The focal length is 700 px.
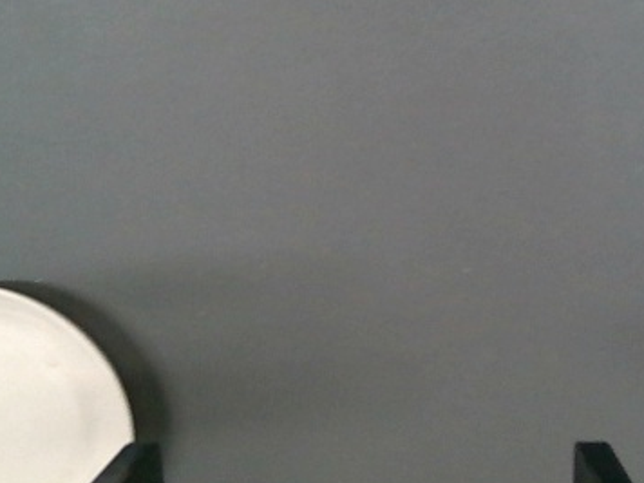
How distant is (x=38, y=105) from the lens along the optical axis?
457 mm

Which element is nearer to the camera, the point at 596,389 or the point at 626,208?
the point at 626,208

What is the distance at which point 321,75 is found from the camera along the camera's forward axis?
1.408 ft

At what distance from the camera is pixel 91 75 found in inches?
17.62

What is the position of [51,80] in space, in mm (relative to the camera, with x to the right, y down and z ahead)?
(-167, -100, 452)

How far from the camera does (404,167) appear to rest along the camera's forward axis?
1.433ft

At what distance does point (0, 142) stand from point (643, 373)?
17.52 inches

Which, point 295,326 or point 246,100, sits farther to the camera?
point 295,326

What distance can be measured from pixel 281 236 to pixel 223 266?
0.04m

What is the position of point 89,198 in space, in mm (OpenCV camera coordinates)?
(-148, -28, 468)

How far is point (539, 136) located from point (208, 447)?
0.31 m

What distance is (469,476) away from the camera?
485 mm

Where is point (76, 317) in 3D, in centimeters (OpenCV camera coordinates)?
(-16.2, 5.1, 49.0)

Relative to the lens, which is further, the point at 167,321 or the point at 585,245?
the point at 167,321

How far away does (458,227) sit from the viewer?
1.450 ft

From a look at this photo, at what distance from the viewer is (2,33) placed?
1.470ft

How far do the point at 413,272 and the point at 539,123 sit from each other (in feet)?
0.41

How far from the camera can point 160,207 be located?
463 millimetres

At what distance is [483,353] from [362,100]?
0.18m

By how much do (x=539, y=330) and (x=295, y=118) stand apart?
0.688 ft

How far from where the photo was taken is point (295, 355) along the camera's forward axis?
47.8cm
